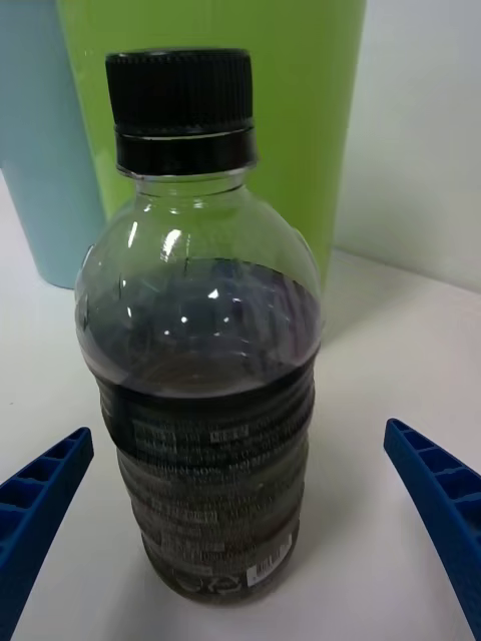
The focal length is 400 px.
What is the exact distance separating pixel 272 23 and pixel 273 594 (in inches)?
9.00

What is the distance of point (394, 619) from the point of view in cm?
15.2

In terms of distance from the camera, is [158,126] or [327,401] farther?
[327,401]

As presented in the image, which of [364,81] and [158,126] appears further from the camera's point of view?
[364,81]

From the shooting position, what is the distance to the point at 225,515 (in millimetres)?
117

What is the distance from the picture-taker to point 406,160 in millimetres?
350

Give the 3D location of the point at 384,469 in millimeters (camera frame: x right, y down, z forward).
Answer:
(79, 77, 208)

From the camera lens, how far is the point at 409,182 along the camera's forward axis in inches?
14.04

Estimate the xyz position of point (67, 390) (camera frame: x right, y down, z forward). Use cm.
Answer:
(-11.2, 4.4, 26.1)

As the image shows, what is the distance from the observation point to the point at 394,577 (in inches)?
6.48

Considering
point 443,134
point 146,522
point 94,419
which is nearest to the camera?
point 146,522

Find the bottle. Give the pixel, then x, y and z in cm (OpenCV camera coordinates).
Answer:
(205, 351), at (-0.7, 0.6, 8.7)

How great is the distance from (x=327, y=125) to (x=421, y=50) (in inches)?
7.60

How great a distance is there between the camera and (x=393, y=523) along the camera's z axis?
184 mm

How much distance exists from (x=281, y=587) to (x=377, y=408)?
122 millimetres

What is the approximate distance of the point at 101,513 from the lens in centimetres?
19.0

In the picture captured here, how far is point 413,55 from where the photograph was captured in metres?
0.311

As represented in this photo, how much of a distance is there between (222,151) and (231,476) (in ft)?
0.266
